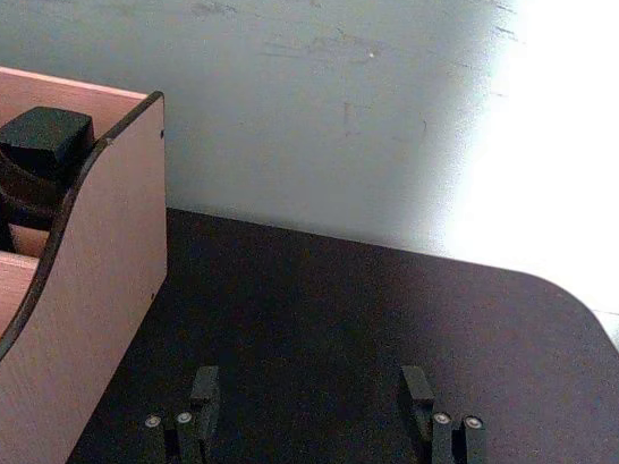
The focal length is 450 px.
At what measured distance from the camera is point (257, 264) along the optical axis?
0.350 meters

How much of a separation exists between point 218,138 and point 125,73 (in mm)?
86

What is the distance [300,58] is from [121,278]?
20.0 centimetres

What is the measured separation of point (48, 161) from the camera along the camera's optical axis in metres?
0.168

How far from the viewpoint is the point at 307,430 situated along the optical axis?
0.247 m

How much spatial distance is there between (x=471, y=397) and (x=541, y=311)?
0.122 metres

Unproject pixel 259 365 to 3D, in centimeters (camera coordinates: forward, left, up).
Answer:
(27.5, 3.2, -8.3)

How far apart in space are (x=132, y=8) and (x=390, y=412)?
1.059ft

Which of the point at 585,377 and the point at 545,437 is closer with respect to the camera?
the point at 545,437

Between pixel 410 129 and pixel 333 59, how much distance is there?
0.081 m

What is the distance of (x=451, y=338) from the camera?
32.4 centimetres

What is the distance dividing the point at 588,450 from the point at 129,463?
10.35 inches

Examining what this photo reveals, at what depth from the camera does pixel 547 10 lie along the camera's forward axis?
0.990ft

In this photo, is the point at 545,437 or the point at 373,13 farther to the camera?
the point at 373,13

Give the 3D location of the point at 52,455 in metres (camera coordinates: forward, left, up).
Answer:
(0.194, 0.117, -0.102)

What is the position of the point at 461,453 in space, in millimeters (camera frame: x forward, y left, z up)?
(127, -43, -63)

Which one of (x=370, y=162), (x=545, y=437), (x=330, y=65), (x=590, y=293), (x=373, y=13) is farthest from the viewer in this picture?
(x=590, y=293)

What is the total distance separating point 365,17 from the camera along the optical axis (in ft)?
1.016

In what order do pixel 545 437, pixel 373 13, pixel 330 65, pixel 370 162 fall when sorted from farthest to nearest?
pixel 370 162 > pixel 330 65 > pixel 373 13 > pixel 545 437

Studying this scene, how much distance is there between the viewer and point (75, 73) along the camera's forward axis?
34.3 cm

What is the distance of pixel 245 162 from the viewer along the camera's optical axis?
1.242 ft

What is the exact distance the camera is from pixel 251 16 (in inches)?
12.31

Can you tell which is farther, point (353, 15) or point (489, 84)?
point (489, 84)
